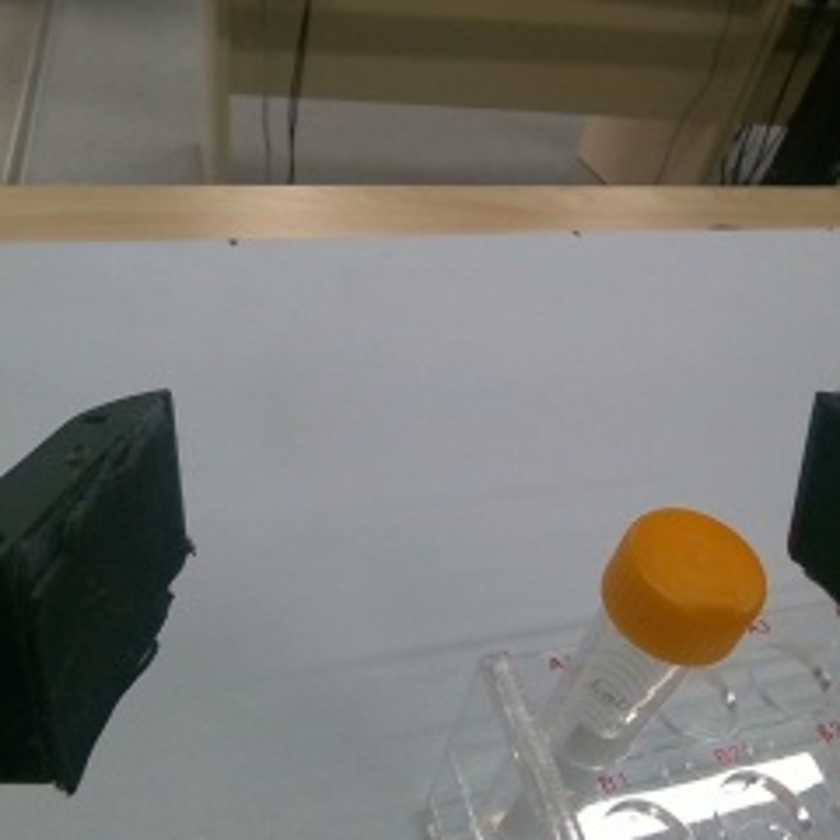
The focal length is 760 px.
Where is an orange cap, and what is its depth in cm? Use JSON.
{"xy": [684, 572], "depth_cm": 10.6}
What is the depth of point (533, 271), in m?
0.41
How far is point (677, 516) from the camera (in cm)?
11.4
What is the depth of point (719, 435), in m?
0.33
